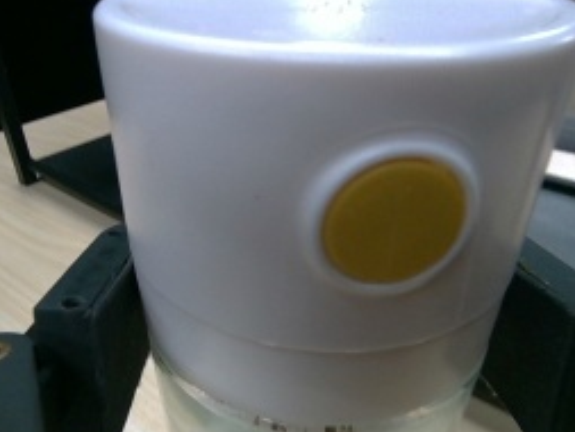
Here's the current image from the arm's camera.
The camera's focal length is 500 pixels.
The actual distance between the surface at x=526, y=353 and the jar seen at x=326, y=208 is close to 5 cm.
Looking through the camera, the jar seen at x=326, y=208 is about 4 cm away.
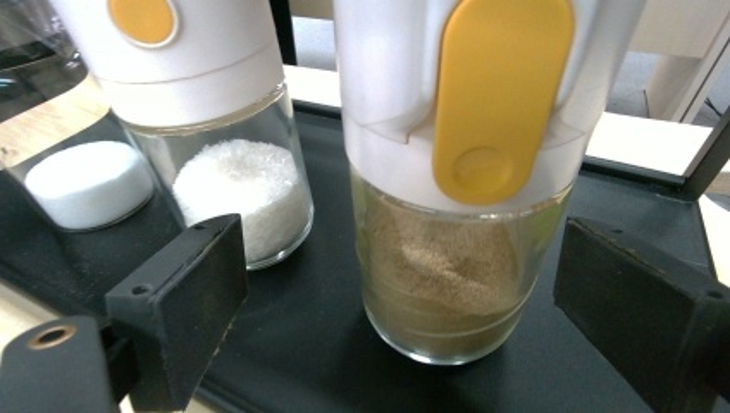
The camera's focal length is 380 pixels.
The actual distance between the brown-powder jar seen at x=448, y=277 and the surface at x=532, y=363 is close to 7 cm.
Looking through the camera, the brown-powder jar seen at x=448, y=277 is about 10 cm away.
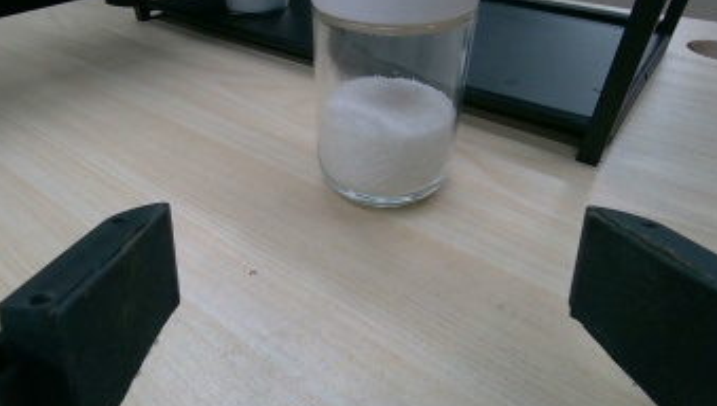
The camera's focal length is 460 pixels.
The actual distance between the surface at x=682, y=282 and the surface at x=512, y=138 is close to 19 cm.
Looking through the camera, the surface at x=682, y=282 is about 8 cm away.
